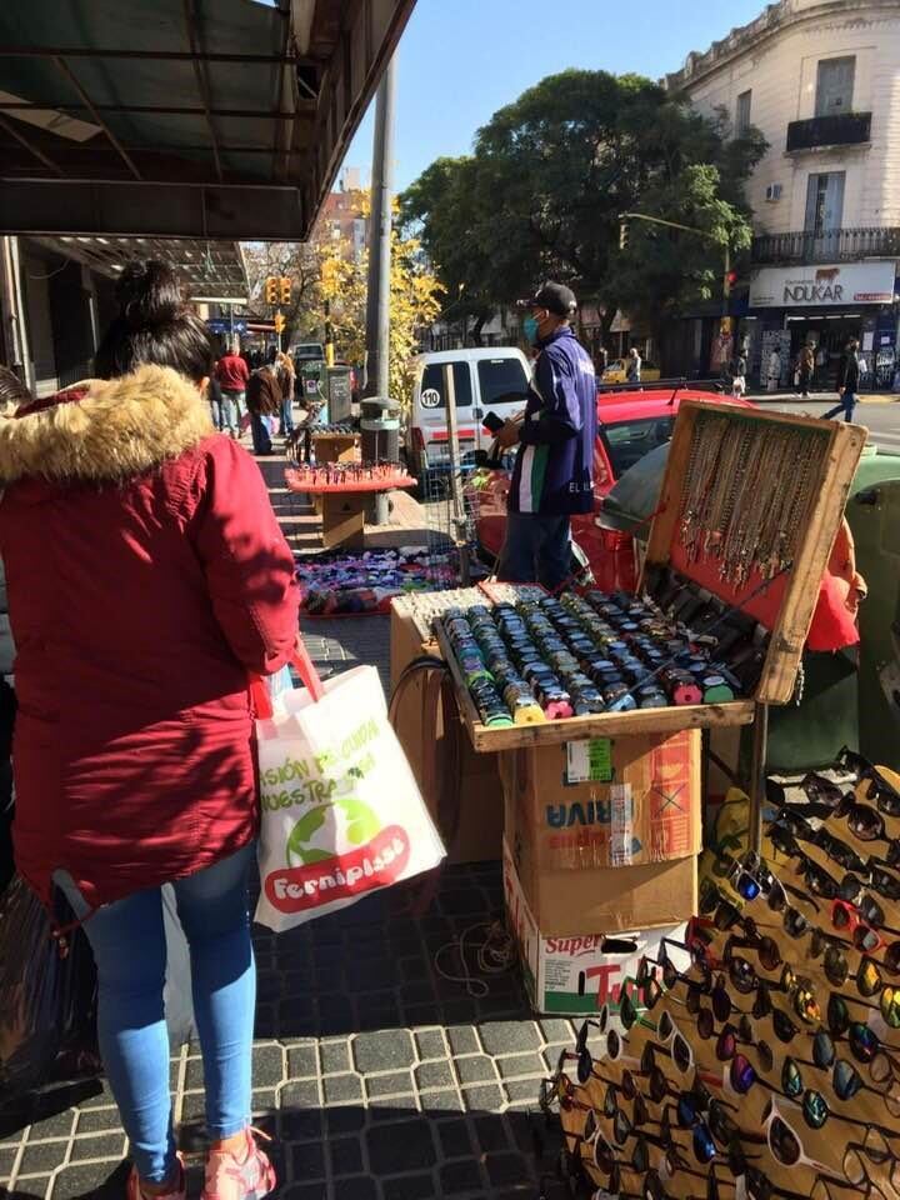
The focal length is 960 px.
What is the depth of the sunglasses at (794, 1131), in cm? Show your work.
Endpoints: (769, 1110), (831, 1172)
Real span: about 15.0 cm
Apparent span = sqrt((831 - 769)^2 + (1172 - 1110)^2) = 88 px
Depth = focal length * real span / apparent span = 960 * 15.0 / 88 = 163.6 cm
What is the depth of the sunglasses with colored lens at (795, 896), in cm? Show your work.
Endpoints: (770, 888), (818, 911)
Real span: about 10.8 cm
Apparent span = sqrt((818 - 770)^2 + (911 - 888)^2) = 53 px
Depth = focal length * real span / apparent span = 960 * 10.8 / 53 = 195.6 cm
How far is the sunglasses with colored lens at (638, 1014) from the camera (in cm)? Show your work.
Endpoints: (627, 995), (627, 1031)
Real span: about 8.0 cm
Apparent span = 1031 - 995 = 36 px
Depth = focal length * real span / apparent span = 960 * 8.0 / 36 = 213.3 cm
